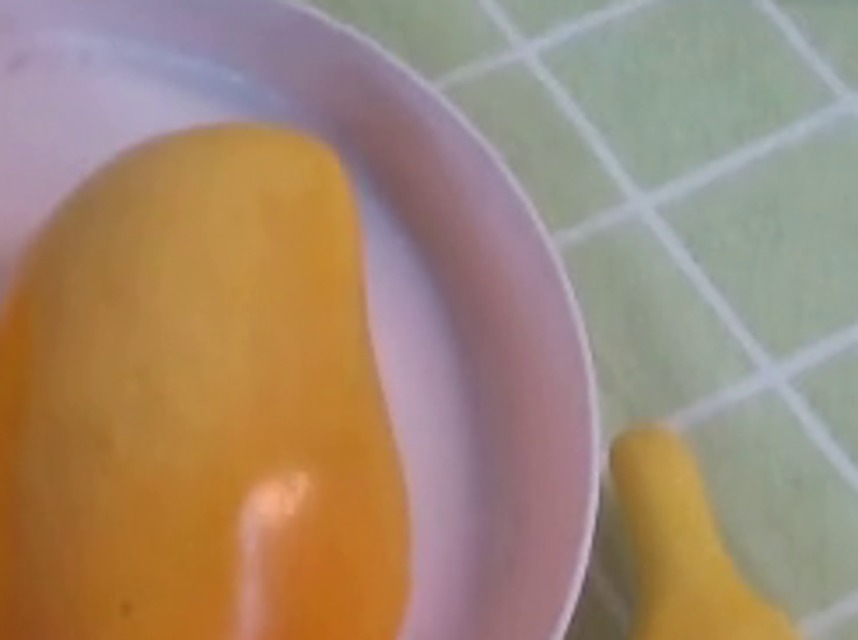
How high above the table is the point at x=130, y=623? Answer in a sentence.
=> Its height is 6.1 cm.
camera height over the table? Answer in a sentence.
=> The camera is at 32.1 cm.
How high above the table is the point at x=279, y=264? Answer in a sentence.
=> Its height is 5.6 cm.
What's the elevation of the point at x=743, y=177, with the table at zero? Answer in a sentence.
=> Its height is 0.0 cm.
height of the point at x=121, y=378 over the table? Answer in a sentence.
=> It's 6.3 cm up.
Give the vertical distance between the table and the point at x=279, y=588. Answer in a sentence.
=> It's 5.6 cm up.
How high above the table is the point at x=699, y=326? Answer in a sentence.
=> Its height is 0.0 cm.
